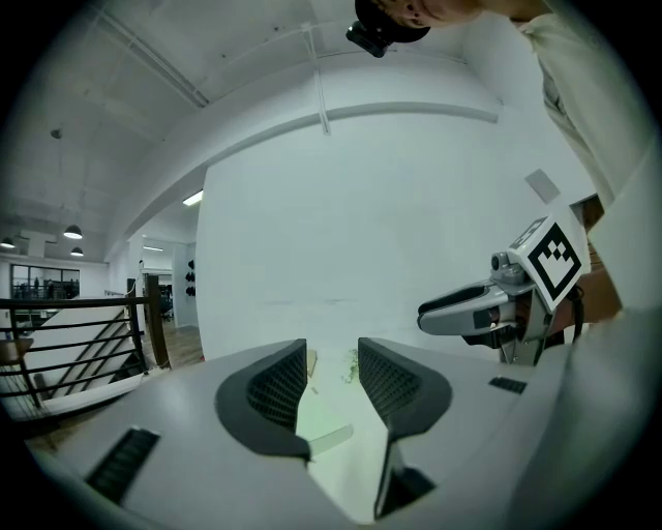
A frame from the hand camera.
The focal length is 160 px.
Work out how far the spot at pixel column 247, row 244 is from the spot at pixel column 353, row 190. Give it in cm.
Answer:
The distance is about 68.4 centimetres.
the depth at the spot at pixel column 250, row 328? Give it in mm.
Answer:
Approximately 797 millimetres.
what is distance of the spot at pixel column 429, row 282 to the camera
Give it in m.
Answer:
Roughly 0.627 metres.
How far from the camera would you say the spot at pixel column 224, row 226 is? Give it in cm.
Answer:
95.1 centimetres, roughly.
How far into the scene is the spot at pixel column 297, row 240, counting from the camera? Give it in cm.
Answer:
Around 79.8 centimetres.
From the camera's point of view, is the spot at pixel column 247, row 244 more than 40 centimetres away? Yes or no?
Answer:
Yes
